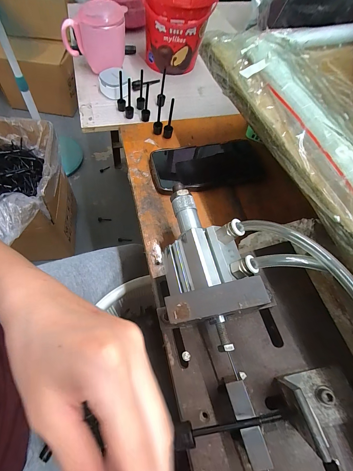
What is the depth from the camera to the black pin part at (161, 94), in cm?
40.3
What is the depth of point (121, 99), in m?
0.379
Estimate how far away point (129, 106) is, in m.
0.373
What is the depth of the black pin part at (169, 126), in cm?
35.4
